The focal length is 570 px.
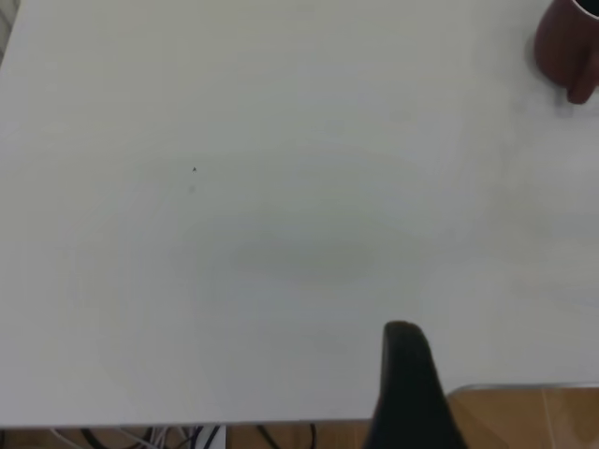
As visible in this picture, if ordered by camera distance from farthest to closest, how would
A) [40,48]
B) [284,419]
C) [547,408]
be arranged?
[547,408]
[40,48]
[284,419]

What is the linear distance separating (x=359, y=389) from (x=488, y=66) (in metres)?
0.573

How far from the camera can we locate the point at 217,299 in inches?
19.94

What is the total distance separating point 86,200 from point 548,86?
1.555ft

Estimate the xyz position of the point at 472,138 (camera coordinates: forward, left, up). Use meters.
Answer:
(0.566, -0.163, 0.091)

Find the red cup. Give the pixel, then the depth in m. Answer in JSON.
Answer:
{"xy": [570, 47], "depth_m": 0.549}

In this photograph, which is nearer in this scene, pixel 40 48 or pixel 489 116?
pixel 489 116

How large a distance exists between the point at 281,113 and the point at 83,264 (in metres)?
0.241

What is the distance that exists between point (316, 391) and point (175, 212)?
213 mm

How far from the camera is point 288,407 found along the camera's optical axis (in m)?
0.466

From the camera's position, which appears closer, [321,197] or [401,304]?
[401,304]

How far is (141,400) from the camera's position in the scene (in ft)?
1.551

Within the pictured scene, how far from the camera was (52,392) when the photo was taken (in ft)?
1.570

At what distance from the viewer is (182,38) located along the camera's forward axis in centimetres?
63.4

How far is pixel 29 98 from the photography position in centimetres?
60.8

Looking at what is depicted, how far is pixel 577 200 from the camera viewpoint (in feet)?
1.752

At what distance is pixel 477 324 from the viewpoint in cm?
48.9

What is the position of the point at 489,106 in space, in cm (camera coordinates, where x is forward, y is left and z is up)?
(58.2, -18.5, 12.7)
